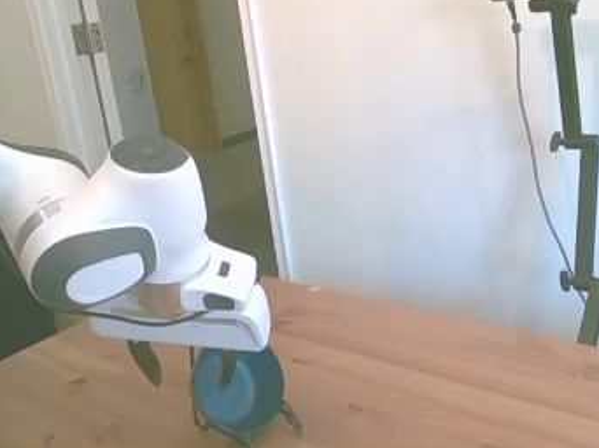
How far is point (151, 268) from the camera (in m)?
0.632
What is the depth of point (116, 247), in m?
0.595
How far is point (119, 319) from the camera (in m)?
0.751
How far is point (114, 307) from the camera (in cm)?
74.3
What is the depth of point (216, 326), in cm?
73.9
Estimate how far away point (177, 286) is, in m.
0.676
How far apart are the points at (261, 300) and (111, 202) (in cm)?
21.0
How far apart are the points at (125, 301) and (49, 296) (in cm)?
14.4
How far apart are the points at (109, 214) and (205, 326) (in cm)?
20.0
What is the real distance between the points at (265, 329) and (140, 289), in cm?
14.0
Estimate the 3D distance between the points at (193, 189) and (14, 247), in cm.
16.5
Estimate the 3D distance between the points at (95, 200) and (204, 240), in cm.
12.7
